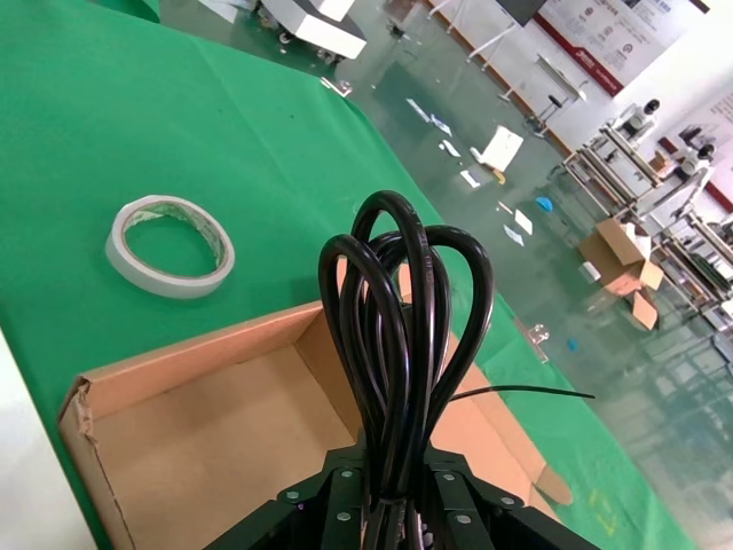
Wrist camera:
Which of the two, the spot at (139, 115) or the spot at (325, 123), is further from the camera? -> That would be the spot at (325, 123).
From where the camera stands, is the spot at (663, 114) or the spot at (289, 329) closer? -> The spot at (289, 329) is closest.
how much further back is the spot at (604, 41) compared to the spot at (505, 283)
Answer in m. Roughly is fine. -> 3.8 metres farther.
How far does the spot at (636, 54) lie from the point of view of this shot (m)? Roughly is fine. -> That's 6.5 metres.
